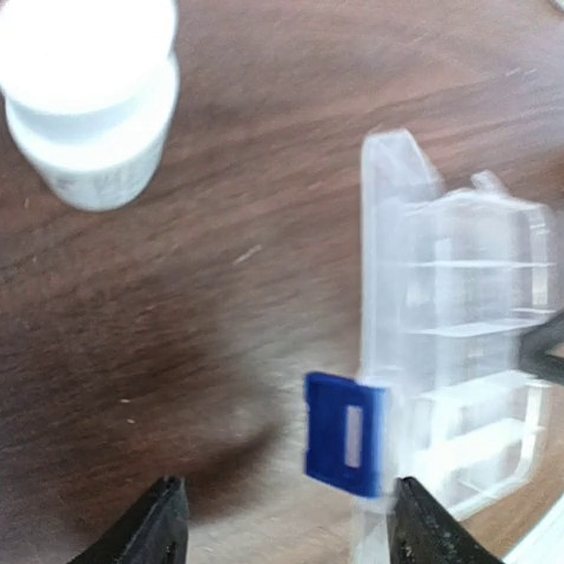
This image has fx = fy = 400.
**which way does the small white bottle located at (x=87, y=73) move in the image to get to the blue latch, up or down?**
down

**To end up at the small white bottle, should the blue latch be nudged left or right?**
left

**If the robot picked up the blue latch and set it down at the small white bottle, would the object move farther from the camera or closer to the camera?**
closer

